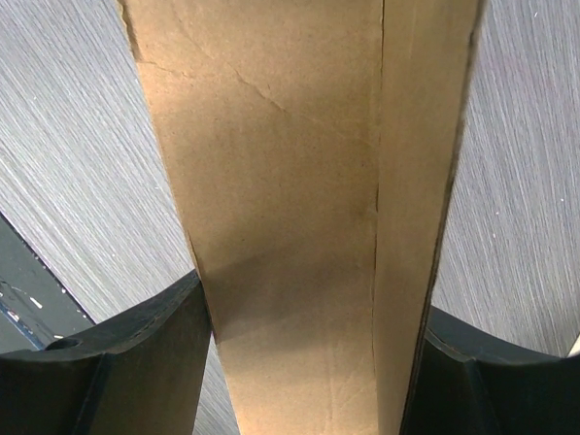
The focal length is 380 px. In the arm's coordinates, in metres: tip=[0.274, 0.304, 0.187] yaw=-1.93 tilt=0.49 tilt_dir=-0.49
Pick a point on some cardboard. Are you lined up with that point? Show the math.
Cardboard: pixel (263, 89)
Spot straight below the gripper: (293, 275)
Offset right in the image ≈ -0.009 m
Offset up in the image ≈ 0.070 m
Image right, in the arm's axes = (cos(yaw), sin(yaw)) = (cos(-1.93), sin(-1.93)) = (-0.352, -0.936)
Image up, in the arm's axes = (-sin(yaw), cos(yaw)) = (0.936, -0.352)
Move = offset right × image right + offset up × image up = -0.009 × (-0.352, -0.936) + 0.070 × (0.936, -0.352) = (0.069, -0.016) m
New position = tip + move = (0.274, 0.304) + (0.069, -0.016) = (0.343, 0.288) m
Distance to move = √(0.069² + (-0.016)²) = 0.071 m
Lined up (within 0.02 m)? 0.071 ≥ 0.02, so no
